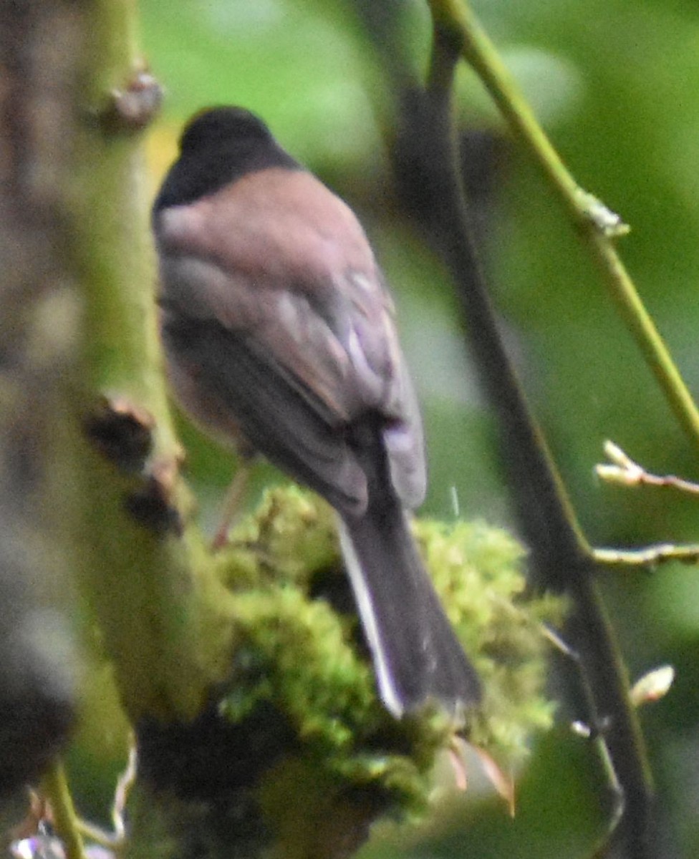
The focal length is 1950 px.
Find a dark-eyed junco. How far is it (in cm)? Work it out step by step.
Location: (304, 374)
Edges: (196, 116), (454, 713)
Span in pixels = sqrt((454 - 196)**2 + (713 - 116)**2) = 650 px
Actual span ~ 14.0 cm
Depth = focal length * actual span / span in pixels = 1950 * 14.0 / 650 = 42.0 cm
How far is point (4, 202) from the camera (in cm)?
28.3
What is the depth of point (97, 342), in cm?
28.5
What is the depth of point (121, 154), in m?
0.283
